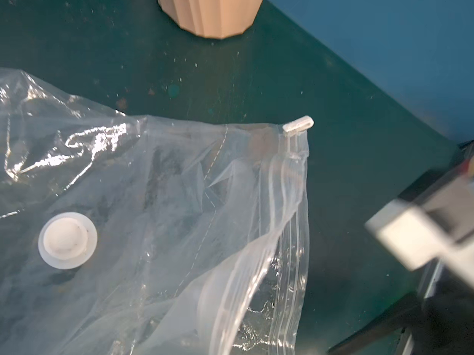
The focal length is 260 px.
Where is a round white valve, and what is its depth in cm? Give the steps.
Location: (67, 238)
Endpoints: (67, 212), (67, 269)
Apparent size = 269 − 212 = 57 px
Actual size ≈ 5.3 cm
Distance = focal length × actual size ÷ apparent size = 260 × 5.3 ÷ 57 = 24.2 cm
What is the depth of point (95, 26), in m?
0.323
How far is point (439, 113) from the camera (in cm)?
40.8
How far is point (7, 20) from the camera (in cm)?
30.2
